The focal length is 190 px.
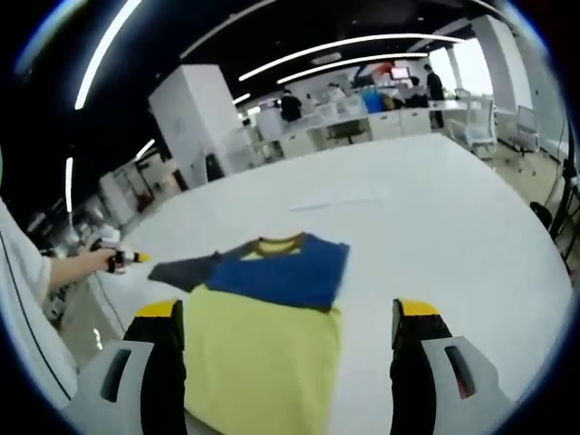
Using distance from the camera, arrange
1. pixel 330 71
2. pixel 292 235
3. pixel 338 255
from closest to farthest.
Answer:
pixel 338 255 → pixel 292 235 → pixel 330 71

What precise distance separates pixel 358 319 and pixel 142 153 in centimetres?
871.9

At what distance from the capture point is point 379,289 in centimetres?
26.8

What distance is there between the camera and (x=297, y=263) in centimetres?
38.3

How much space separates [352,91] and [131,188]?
10.10 metres

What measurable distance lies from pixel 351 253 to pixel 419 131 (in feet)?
7.47

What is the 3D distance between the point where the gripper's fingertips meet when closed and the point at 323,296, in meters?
0.18

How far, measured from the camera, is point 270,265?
40.6cm

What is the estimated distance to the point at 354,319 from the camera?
0.24 meters

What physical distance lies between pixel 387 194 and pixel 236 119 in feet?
11.24

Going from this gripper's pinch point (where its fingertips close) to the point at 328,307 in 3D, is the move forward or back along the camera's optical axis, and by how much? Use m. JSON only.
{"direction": "forward", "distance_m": 0.145}

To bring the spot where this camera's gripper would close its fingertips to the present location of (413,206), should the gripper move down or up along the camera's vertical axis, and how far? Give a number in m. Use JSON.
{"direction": "up", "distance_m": 0.084}

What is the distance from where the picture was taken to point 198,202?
1.09m

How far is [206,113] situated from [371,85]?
4.77 metres

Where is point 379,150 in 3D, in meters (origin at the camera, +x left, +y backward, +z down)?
(-0.423, -0.771, -0.308)

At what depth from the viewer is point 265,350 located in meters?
0.24

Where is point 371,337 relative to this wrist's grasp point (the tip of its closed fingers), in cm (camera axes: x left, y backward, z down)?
(-10.4, -8.1, 10.9)

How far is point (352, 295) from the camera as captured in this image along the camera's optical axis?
280 mm

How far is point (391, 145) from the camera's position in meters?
0.78

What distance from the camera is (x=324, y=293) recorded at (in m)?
0.30

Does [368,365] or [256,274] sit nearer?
[368,365]

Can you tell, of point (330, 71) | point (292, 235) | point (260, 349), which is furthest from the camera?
point (330, 71)

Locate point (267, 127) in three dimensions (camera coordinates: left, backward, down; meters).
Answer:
(0.254, -2.383, -1.221)

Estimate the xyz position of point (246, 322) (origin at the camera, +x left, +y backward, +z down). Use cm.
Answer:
(7.0, -30.1, 18.4)

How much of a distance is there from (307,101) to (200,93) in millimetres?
5221

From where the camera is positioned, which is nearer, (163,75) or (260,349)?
(260,349)

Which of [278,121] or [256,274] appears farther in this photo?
[278,121]
